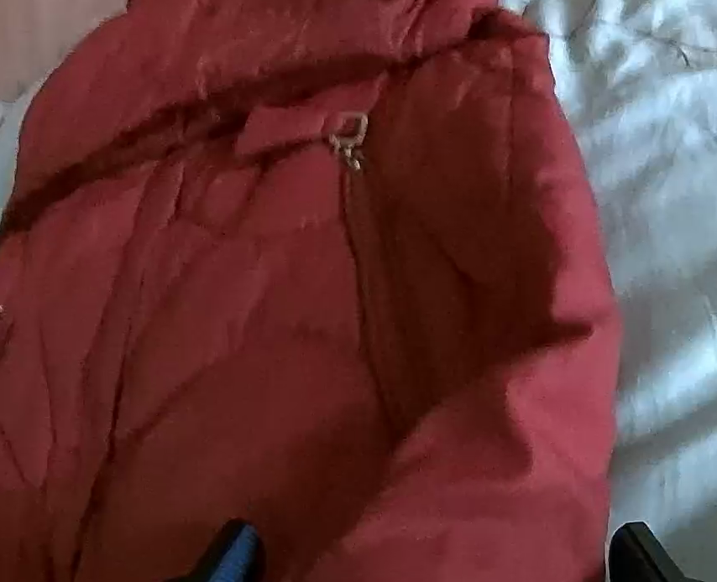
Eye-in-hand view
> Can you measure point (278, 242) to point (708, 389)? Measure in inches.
6.8 inches
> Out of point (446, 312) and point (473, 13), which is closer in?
point (446, 312)
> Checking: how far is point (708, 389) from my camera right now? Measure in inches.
4.8 inches
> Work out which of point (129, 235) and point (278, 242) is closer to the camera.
point (278, 242)
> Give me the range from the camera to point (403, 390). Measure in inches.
6.2 inches
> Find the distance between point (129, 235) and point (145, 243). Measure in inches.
1.3 inches
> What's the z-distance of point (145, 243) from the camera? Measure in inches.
11.1 inches
